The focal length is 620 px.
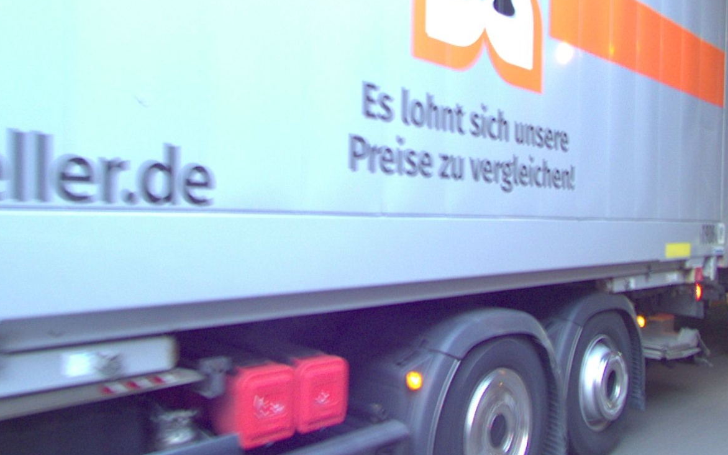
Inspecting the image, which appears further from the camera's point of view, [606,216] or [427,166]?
[606,216]

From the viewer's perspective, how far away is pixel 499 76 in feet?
9.74

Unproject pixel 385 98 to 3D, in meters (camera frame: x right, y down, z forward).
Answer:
(0.08, -0.48, 2.38)

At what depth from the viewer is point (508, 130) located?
282cm

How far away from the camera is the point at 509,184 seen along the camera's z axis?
3.03 m

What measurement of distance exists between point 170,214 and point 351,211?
2.45ft

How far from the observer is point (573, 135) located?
347 cm

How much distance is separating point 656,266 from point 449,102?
8.44 feet

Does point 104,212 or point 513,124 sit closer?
point 104,212

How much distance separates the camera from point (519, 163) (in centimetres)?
291

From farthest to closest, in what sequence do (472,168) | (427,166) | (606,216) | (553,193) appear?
(606,216)
(553,193)
(472,168)
(427,166)

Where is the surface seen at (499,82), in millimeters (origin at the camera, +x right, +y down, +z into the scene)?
(630, -654, 2974)

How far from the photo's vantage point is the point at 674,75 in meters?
4.57

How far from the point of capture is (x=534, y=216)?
10.5ft

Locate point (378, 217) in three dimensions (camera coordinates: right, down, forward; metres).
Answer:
(0.05, -0.04, 2.34)

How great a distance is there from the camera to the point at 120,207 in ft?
5.34

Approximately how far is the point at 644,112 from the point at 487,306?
1587mm

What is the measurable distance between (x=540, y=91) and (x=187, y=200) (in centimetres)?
219

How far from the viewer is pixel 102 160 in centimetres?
149

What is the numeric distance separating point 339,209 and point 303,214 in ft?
0.63

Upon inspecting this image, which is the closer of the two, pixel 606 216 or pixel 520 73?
pixel 520 73

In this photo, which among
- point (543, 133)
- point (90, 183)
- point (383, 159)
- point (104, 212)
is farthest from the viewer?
point (543, 133)

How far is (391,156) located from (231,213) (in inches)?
32.2
